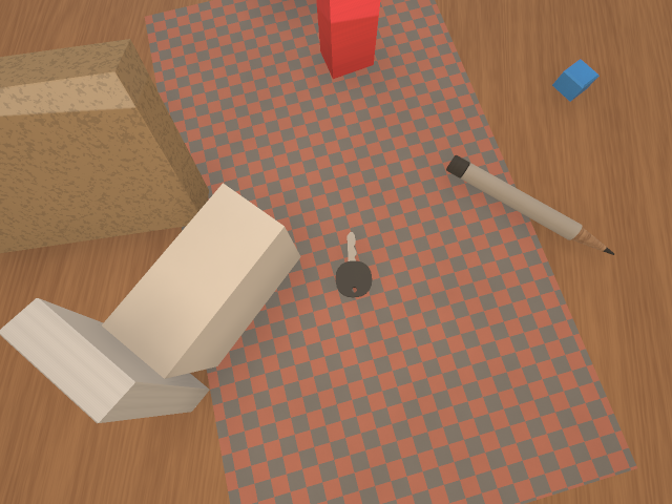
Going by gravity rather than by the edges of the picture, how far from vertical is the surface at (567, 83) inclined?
1 degree
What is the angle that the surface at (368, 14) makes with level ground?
90 degrees
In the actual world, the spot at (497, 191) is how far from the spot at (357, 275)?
120 millimeters
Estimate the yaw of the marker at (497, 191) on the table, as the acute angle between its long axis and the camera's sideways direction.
34 degrees
